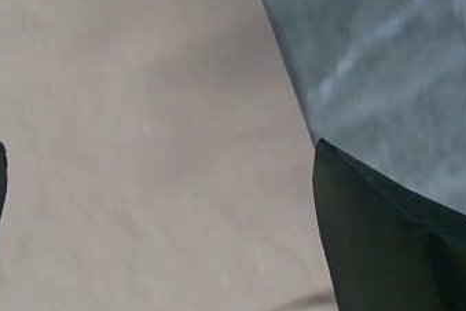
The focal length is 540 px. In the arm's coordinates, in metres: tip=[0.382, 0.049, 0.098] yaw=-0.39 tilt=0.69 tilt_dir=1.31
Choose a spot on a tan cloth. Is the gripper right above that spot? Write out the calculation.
Tan cloth: pixel (69, 107)
Going straight down, the gripper lands at: (185, 94)
Error right in the image ≈ -0.051 m
Error up in the image ≈ -0.007 m
Image right, in the arm's axes = (cos(yaw), sin(yaw)) = (cos(-0.39), sin(-0.39)) = (0.925, -0.380)
Image up, in the arm's axes = (-sin(yaw), cos(yaw)) = (0.380, 0.925)
Move = error right × image right + error up × image up = -0.051 × (0.925, -0.380) + (-0.007) × (0.380, 0.925) = (-0.050, 0.013) m
Target = tip + move = (0.382, 0.049) + (-0.050, 0.013) = (0.332, 0.062) m
Length of the move = √((-0.050)² + 0.013²) = 0.052 m
Lined up (within 0.02 m)? 0.052 ≥ 0.02, so no
